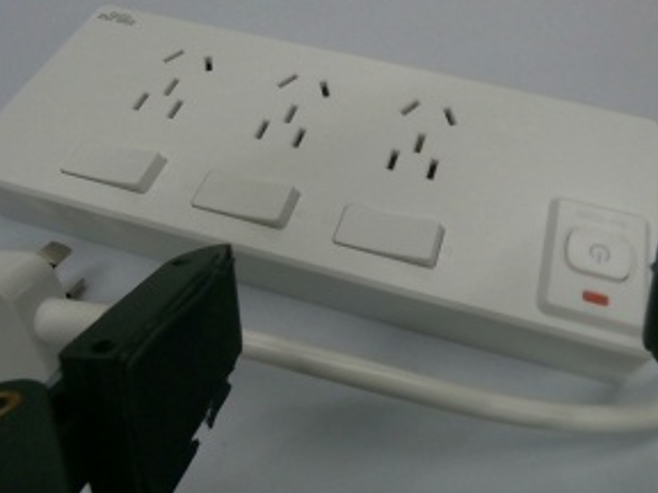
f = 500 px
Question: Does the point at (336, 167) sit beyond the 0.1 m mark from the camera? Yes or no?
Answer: yes

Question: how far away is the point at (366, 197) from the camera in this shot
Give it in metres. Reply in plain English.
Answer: 0.148 m, roughly.

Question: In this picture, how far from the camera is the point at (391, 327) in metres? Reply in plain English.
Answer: Estimated at 0.154 m.

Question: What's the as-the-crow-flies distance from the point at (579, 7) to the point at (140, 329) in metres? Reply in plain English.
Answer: It comes to 0.244 m.

